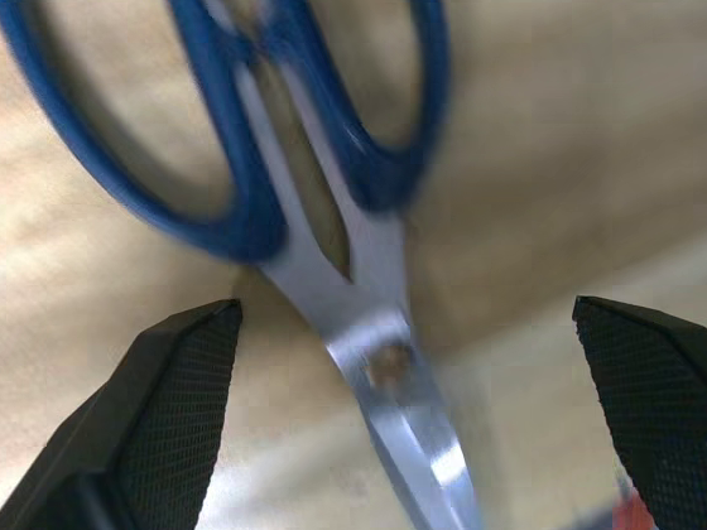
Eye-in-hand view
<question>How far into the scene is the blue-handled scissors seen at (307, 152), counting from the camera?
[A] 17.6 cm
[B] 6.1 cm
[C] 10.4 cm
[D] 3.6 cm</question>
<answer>[C] 10.4 cm</answer>
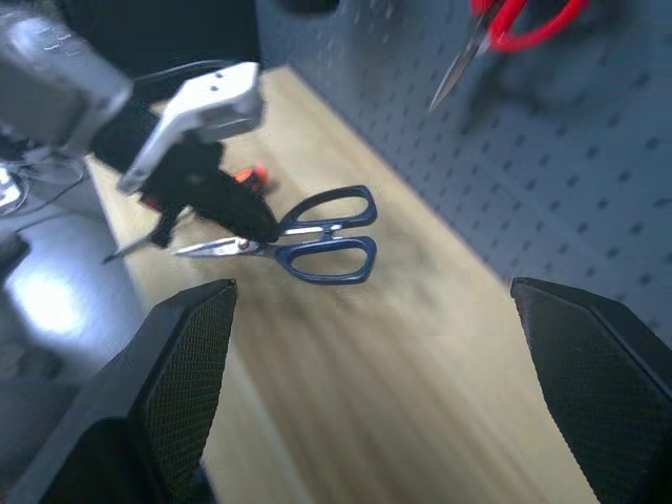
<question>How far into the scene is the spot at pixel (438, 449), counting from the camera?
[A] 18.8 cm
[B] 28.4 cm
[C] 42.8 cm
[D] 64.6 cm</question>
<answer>[B] 28.4 cm</answer>
